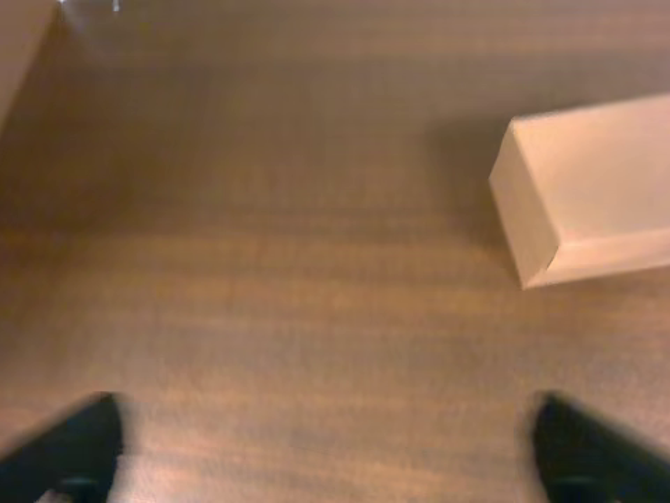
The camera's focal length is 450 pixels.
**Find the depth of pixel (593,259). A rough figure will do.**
39 cm.

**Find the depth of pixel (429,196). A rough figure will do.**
51 cm.

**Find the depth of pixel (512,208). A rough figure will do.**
45 cm.

